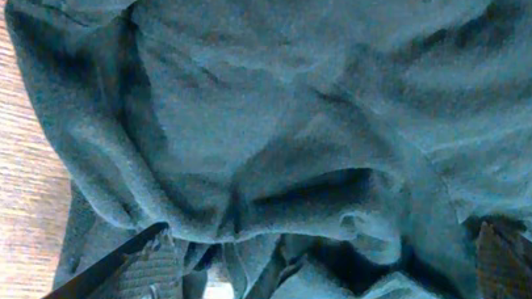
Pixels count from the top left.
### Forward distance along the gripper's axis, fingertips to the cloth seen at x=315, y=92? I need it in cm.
approximately 9.3cm

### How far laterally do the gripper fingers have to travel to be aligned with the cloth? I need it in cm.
0.5cm left

